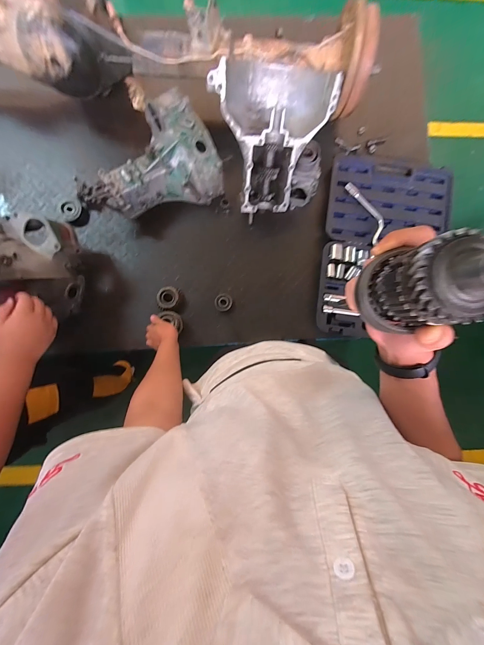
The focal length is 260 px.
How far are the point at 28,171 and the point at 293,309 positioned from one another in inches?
35.15

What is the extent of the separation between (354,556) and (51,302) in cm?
76.3

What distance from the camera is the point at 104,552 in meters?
0.161

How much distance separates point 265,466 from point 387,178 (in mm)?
930

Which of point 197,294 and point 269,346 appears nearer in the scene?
point 269,346

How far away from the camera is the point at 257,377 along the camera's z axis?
0.329 meters

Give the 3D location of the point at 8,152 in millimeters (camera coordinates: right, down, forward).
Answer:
(-698, -507, 798)

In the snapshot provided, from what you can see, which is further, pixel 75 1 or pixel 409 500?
pixel 75 1

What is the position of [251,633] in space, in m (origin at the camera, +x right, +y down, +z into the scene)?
(0.005, 0.155, 0.124)

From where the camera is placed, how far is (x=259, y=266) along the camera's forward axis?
2.597 feet

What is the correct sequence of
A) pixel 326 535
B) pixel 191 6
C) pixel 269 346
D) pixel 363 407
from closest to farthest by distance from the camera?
1. pixel 326 535
2. pixel 363 407
3. pixel 269 346
4. pixel 191 6

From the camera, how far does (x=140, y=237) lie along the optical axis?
31.40 inches

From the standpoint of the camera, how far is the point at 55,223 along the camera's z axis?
0.632 meters

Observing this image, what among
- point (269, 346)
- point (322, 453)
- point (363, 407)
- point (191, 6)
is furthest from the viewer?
point (191, 6)

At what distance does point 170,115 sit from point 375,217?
634mm

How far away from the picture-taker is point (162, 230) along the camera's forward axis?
2.629ft

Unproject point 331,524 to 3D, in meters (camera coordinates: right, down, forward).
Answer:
(0.061, 0.139, 0.174)

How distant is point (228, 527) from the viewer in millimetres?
169

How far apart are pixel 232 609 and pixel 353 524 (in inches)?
3.63

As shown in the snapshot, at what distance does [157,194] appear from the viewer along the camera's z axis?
757 millimetres

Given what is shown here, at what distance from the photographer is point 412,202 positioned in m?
0.811

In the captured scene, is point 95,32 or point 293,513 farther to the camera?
point 95,32
